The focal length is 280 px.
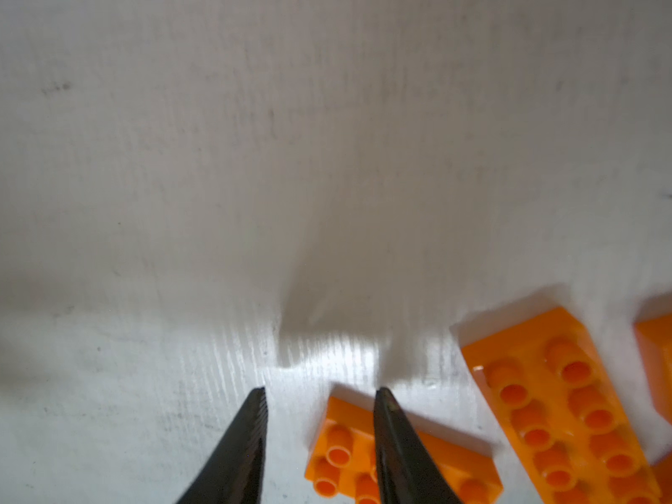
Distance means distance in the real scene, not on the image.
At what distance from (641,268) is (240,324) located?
5.13 inches

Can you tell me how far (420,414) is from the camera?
0.112 m

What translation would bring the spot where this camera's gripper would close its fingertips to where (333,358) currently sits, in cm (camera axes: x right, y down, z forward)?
(0.6, -1.2, 1.3)

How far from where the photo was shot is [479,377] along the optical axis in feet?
0.310

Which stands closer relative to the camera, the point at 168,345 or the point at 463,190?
the point at 463,190

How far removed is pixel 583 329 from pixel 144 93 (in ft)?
0.490

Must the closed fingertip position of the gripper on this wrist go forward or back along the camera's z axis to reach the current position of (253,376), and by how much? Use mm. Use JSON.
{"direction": "forward", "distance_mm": 19}

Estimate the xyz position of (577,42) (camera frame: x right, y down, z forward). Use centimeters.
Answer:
(6.2, -5.0, 7.7)

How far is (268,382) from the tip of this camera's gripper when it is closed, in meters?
0.029

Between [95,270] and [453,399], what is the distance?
0.146 m

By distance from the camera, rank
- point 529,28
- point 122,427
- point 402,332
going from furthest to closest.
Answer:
point 122,427 > point 402,332 > point 529,28

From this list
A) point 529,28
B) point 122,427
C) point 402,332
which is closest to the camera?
point 529,28

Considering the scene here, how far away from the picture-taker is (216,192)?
0.308 ft

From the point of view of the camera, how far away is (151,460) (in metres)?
0.133

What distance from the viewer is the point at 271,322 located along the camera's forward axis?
0.107 meters

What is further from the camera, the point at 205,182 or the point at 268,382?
the point at 268,382

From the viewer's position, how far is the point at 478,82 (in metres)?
0.081

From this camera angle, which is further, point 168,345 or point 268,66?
point 168,345

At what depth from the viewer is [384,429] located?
8.8cm

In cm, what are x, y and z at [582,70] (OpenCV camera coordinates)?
(6.4, -4.4, 7.8)

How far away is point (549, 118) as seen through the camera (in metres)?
0.082

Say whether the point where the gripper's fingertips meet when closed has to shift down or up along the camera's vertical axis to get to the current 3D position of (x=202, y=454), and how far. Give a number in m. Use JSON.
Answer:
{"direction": "down", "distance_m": 0.039}

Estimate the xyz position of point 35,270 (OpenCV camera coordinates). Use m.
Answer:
(-0.125, 0.007, 0.107)

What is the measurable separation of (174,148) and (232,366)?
0.265ft

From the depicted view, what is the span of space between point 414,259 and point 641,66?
7.2cm

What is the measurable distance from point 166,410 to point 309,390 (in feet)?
0.227

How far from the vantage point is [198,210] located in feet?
0.315
